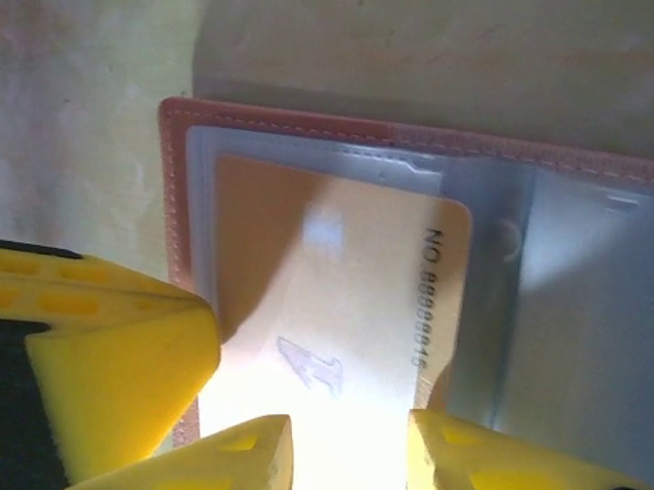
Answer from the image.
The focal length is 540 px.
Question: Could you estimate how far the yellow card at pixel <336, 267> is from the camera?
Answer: 9.7 cm

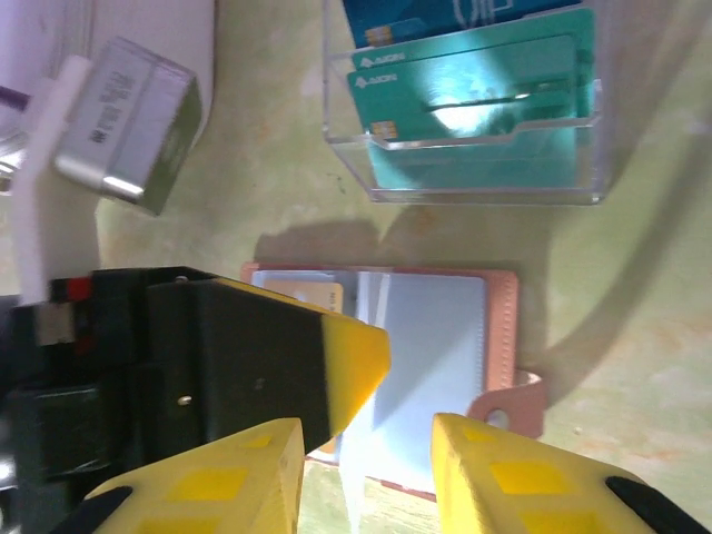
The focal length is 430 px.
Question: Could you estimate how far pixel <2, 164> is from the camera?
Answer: 27.3 cm

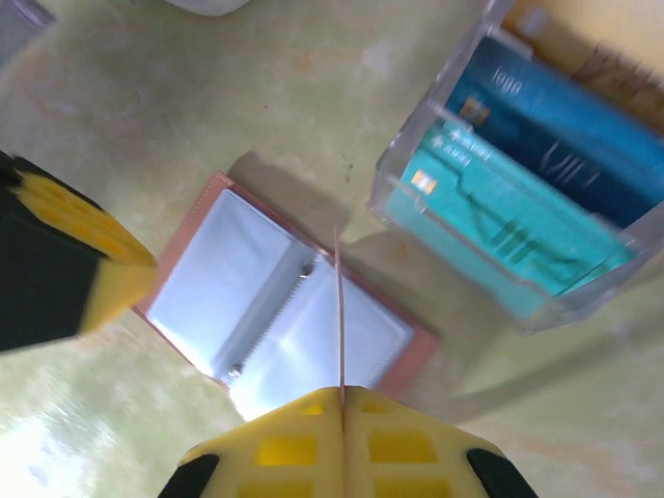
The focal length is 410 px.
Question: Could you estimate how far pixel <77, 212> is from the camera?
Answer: 16.8 cm

